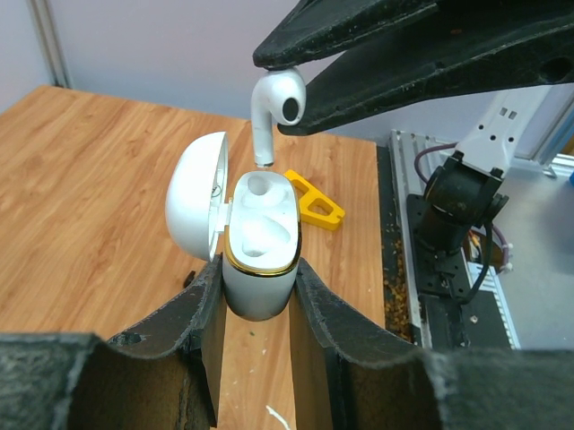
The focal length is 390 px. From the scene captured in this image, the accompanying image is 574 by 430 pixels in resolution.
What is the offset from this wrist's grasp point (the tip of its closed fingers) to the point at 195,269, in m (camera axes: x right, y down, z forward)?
(-0.109, 0.052, 0.347)

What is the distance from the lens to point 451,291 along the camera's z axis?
51.8cm

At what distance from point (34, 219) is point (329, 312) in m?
0.558

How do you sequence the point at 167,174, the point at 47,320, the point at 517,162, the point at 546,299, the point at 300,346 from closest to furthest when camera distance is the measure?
1. the point at 300,346
2. the point at 47,320
3. the point at 546,299
4. the point at 167,174
5. the point at 517,162

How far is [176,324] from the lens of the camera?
3.21 inches

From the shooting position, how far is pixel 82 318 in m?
0.424

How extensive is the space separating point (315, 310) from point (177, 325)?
3.3 centimetres

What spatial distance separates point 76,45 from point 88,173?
0.353 meters

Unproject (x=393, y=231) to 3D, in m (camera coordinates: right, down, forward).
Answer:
(0.162, 0.026, 0.605)

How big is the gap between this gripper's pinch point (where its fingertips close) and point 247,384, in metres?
0.298

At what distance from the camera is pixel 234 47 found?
29.18 inches

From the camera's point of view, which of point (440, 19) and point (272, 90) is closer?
point (272, 90)

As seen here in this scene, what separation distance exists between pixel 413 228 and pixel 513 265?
148 millimetres

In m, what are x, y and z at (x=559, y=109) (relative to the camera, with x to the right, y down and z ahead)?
(0.495, -0.192, 0.732)

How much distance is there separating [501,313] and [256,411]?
0.338 metres

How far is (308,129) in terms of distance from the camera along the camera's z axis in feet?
0.374

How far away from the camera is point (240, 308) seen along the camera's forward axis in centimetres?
11.6

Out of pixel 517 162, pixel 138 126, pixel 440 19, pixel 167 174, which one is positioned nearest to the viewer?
pixel 440 19

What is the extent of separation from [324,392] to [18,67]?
0.889 m

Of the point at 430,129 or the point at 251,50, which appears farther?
the point at 430,129

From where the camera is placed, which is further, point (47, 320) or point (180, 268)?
point (180, 268)

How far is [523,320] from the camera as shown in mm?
509

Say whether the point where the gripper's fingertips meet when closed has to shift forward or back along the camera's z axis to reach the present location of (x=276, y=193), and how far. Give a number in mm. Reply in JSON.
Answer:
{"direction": "back", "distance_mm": 25}

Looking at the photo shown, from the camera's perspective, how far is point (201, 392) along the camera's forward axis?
0.068m

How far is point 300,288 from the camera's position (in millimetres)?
111

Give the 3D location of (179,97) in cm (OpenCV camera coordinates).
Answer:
(-23.1, -25.4, 82.3)

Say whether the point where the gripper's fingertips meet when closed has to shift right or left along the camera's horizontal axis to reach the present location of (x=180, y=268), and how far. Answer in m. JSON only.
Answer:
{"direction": "left", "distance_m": 0.127}
